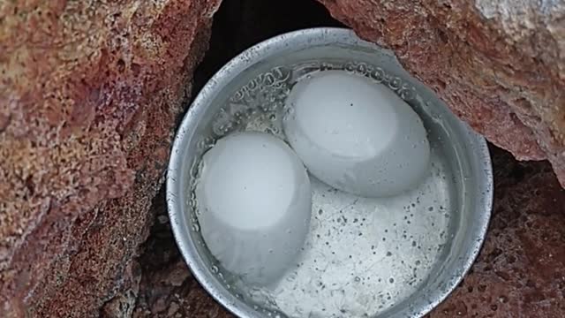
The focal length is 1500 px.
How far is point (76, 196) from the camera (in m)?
0.45
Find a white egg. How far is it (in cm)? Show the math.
Pixel: (254, 206)
Edge pixels: (245, 132), (261, 283)
Apparent span = √((261 - 245)² + (283 - 132)²) = 152 px
Physical span ≈ 5.5 cm
Depth = focal length × physical span / apparent span = 1500 × 5.5 / 152 = 54.3 cm
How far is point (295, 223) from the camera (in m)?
0.54
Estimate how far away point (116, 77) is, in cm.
45.2
